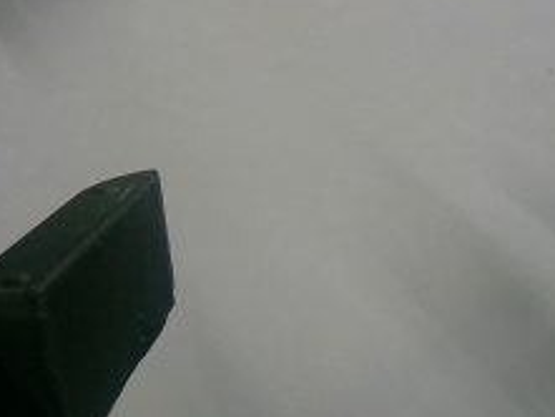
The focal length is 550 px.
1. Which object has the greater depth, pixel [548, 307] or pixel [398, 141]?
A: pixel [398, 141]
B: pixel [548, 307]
A
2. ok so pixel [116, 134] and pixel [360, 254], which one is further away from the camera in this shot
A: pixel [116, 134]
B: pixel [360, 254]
A
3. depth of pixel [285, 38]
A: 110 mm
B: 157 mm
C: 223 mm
C
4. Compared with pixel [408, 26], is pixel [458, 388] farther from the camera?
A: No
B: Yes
A
